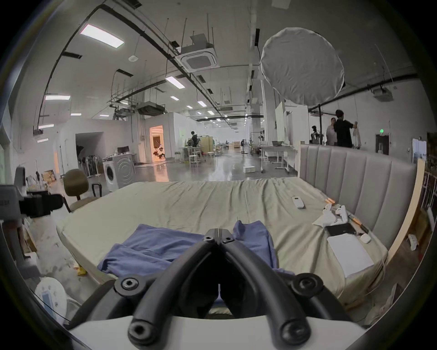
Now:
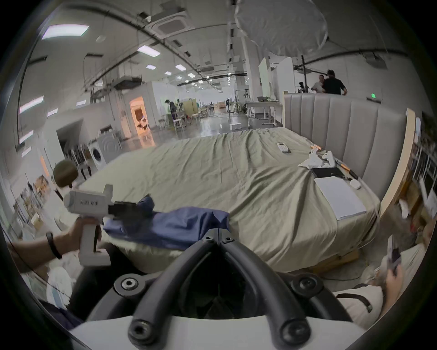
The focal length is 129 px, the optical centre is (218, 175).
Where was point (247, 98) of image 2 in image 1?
[261, 140]
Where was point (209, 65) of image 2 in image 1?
[228, 105]
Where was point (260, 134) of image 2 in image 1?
[275, 185]
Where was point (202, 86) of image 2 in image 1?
[220, 124]
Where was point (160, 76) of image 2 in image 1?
[182, 109]
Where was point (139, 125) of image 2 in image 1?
[155, 152]
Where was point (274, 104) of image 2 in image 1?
[288, 149]
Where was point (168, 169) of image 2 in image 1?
[183, 215]
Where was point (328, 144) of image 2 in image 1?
[342, 197]
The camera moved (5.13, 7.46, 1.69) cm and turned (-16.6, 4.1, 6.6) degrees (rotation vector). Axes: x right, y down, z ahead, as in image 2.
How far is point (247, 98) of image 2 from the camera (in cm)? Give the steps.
Same point in image 1: (261, 140)
Lens distortion: too large to triangulate
Depth by eye ≈ 602.6 cm
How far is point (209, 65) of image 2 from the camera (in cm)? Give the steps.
Same point in image 1: (228, 105)
Lens distortion: too large to triangulate
Depth by eye ≈ 576.5 cm
